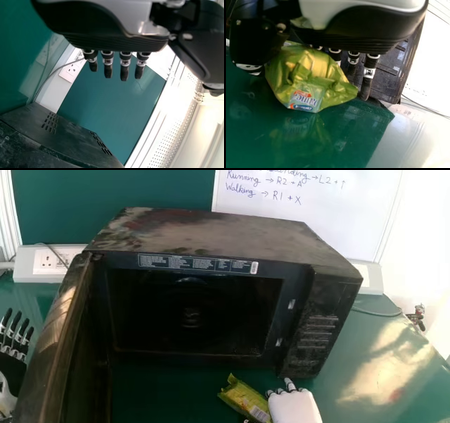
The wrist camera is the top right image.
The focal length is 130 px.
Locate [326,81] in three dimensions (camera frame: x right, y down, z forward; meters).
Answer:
(-0.011, 0.004, 0.088)

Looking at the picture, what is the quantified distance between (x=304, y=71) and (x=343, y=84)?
0.097 ft

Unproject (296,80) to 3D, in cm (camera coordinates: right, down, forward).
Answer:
(-2.7, 0.3, 7.1)

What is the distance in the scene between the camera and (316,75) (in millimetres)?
84

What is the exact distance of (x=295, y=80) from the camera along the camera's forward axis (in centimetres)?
7.1

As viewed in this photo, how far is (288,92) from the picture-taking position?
7.0 cm

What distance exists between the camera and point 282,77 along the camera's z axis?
0.235ft

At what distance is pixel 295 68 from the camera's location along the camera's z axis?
0.072 m

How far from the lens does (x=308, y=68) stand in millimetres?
78

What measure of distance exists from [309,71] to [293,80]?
0.013 m

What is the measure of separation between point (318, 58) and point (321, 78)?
0.014 meters

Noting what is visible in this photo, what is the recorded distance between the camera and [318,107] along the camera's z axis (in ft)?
0.305

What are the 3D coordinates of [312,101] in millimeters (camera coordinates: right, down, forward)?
(-21, 18, 87)

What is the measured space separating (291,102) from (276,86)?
0.015 meters

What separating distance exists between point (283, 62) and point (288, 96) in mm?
21

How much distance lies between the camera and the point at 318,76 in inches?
3.37

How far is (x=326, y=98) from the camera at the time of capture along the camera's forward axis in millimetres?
92
